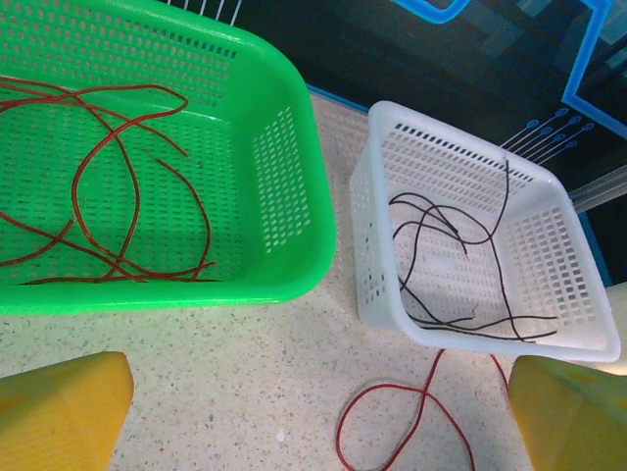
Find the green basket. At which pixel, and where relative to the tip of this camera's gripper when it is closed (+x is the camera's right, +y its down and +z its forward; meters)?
[294,187], offset (-0.019, -0.077, 0.256)

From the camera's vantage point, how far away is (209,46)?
14.07 inches

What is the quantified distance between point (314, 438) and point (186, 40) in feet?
1.244

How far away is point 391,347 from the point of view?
41.9cm

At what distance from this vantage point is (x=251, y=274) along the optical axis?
0.366 metres

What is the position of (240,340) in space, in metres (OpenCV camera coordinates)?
(-0.066, 0.095, 0.344)

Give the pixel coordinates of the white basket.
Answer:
(376, 256)

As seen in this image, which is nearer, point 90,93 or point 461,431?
point 90,93

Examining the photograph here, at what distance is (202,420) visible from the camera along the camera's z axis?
303 millimetres

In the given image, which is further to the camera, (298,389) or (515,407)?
(298,389)

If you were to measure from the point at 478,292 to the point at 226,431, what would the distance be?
14.52 inches

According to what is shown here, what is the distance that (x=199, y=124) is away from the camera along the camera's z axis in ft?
1.347

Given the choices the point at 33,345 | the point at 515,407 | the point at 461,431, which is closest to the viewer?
the point at 515,407

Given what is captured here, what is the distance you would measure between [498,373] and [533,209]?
0.801 feet

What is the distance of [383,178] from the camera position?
36.4 cm

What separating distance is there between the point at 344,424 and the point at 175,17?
0.400 meters

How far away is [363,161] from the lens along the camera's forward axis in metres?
0.425

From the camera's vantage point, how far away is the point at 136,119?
35.9 centimetres

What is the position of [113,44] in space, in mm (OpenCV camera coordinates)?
(-178, -168, 334)
